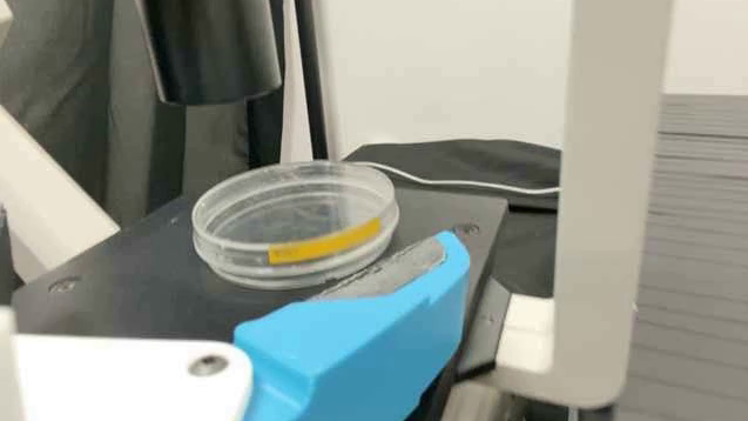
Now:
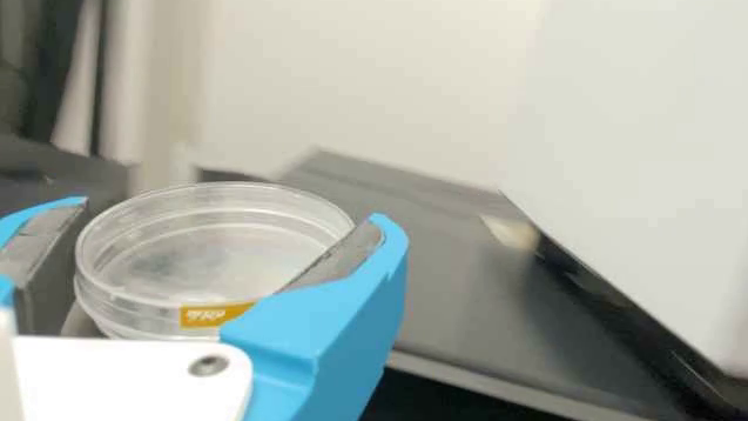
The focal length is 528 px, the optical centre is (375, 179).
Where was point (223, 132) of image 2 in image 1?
[453, 98]
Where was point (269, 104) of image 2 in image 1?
[504, 51]
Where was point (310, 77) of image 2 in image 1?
[555, 2]
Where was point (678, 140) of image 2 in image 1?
out of view
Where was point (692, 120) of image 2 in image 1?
out of view
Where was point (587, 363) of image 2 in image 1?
out of view
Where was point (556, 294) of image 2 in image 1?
out of view
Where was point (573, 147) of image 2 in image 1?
out of view
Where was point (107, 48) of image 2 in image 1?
[312, 35]
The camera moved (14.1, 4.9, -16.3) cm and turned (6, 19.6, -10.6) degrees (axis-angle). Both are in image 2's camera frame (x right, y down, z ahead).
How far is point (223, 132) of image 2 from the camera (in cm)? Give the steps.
In image 1: (453, 98)
Lens distortion: small
Corrected for the turn = (453, 98) rotated by (-6, -19.6, 10.6) degrees = (280, 153)
Disparity in x = 280 − 223 = 57 px
Pixels from centre = 280 − 375 = -95 px
Depth = (focal length × move right − pixels from centre × move ahead) ÷ disparity = (528 × 14.1 − (-95) × (-16.3)) ÷ 57 = (7444.8 − 1548.5) ÷ 57 = 5896.3 ÷ 57 = 103.4 cm
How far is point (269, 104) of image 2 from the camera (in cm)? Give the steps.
In image 1: (504, 51)
Lens distortion: small
Corrected for the turn = (504, 51) rotated by (-6, -19.6, 10.6) degrees = (336, 120)
Disparity in x = 336 − 269 = 67 px
Pixels from centre = 336 − 375 = -39 px
Depth = (focal length × move right − pixels from centre × move ahead) ÷ disparity = (528 × 14.1 − (-39) × (-16.3)) ÷ 67 = (7444.8 − 635.7) ÷ 67 = 6809.1 ÷ 67 = 101.6 cm
